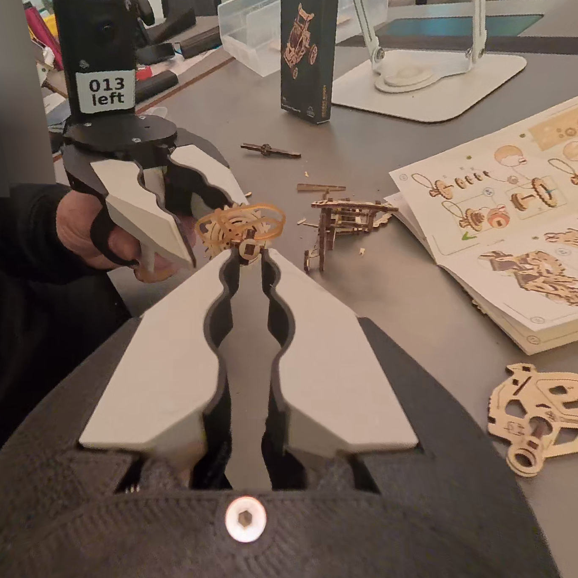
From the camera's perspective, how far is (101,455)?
2.30 inches

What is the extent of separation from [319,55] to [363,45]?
0.934 feet

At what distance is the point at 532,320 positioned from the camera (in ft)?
0.697

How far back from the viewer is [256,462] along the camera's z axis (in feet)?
0.685

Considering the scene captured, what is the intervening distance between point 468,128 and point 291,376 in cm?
40.9

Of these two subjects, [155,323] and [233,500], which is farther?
[155,323]

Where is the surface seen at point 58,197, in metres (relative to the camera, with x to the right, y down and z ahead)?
(-0.193, -0.076, 0.262)

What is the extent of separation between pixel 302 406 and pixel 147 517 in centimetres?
3.4

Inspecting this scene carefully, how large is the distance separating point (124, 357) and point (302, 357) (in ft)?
0.140

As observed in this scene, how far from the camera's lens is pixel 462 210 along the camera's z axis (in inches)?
11.17

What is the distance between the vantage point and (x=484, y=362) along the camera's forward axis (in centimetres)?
22.4

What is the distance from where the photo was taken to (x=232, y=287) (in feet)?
0.407

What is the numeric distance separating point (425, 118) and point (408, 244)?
206mm

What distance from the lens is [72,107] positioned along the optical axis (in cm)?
21.9

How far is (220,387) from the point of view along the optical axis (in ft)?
0.241

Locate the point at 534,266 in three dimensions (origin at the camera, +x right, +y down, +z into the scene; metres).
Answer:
(0.162, -0.015, 0.249)

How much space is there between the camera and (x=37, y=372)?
23.3 cm

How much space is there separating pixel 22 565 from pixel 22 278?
320 mm

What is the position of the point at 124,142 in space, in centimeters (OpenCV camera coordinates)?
(-10.9, -9.6, 21.1)
